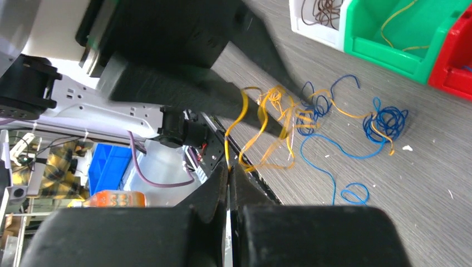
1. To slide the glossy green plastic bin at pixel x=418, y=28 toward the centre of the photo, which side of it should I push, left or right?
Right.
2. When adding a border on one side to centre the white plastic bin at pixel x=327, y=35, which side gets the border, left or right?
Right.
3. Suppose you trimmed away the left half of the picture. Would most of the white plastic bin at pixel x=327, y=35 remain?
Yes.
